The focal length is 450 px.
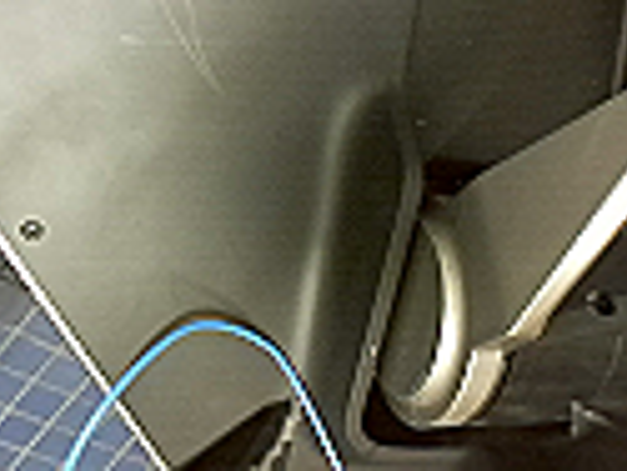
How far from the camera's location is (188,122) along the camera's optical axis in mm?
238

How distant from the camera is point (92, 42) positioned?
0.724 feet

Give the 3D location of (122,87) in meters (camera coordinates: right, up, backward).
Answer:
(-0.092, 0.072, -0.228)

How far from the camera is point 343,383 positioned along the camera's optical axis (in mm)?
263

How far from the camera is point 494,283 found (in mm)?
186

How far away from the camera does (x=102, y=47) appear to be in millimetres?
222

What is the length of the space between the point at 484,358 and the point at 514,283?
0.127 feet

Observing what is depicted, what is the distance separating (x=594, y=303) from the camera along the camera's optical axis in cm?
15.9

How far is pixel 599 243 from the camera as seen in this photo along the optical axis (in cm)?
15.6

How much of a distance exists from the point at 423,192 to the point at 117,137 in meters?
0.16

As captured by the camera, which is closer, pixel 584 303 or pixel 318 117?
pixel 584 303

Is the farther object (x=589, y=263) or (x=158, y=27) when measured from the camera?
(x=158, y=27)

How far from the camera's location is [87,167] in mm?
230

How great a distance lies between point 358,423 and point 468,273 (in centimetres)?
12.4

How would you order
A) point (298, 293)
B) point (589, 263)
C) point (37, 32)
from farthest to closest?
point (298, 293) → point (37, 32) → point (589, 263)

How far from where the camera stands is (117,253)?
241 millimetres

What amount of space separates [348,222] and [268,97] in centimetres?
8.1

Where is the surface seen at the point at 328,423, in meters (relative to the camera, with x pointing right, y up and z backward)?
(0.010, -0.117, -0.277)

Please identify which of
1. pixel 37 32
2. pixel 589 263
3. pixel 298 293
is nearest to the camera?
pixel 589 263

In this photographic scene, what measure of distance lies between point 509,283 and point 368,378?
0.11 metres

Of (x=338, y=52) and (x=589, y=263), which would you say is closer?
(x=589, y=263)

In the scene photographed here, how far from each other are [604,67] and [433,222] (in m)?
0.22

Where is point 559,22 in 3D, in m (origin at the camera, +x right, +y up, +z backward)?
(0.173, 0.150, -0.308)
